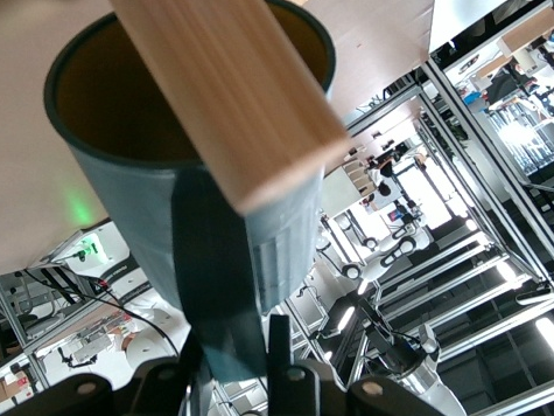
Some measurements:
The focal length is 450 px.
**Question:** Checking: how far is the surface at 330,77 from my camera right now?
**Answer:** Depth: 0.114 m.

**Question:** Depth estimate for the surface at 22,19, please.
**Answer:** Maybe 0.396 m.

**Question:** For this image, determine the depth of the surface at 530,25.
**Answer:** 2.033 m from the camera.

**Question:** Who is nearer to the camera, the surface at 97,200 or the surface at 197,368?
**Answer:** The closer one is the surface at 197,368.

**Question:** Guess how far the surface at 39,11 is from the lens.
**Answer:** That's 0.398 m.

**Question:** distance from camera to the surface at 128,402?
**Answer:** The camera is 0.115 m from the surface at 128,402.

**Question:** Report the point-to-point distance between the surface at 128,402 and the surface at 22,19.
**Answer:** They're about 0.407 m apart.

